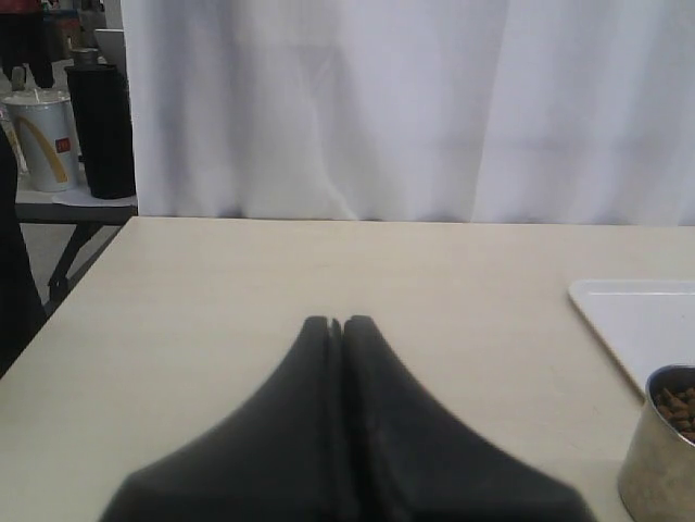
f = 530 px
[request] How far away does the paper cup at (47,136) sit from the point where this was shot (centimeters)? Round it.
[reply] 81 centimeters
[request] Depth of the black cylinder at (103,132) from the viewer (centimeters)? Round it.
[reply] 79 centimeters
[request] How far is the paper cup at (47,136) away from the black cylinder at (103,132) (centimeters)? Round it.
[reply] 10 centimeters
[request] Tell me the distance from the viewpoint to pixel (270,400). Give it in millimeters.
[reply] 80 millimeters
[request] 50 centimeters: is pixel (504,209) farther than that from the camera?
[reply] yes
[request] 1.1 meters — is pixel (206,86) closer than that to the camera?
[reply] yes
